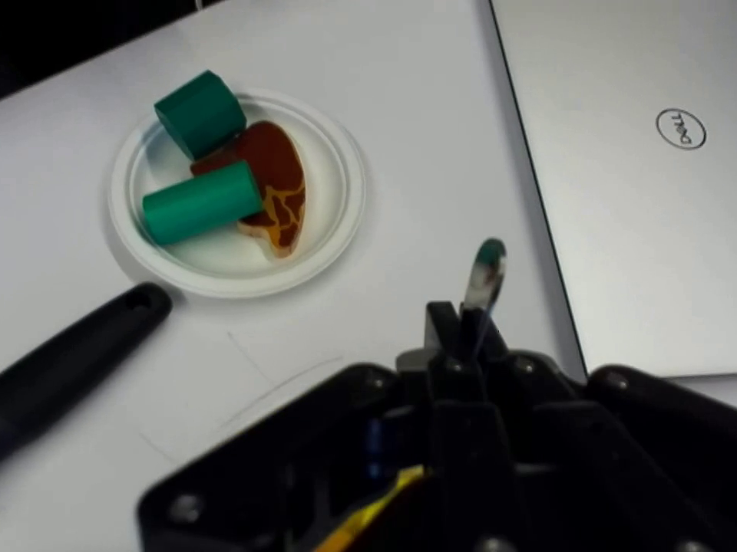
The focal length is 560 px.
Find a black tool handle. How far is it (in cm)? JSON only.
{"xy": [38, 388], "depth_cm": 27.0}
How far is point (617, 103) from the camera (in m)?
0.406
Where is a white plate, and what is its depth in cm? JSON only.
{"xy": [219, 265], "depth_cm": 32.9}
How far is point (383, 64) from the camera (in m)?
0.414
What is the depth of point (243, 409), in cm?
30.0
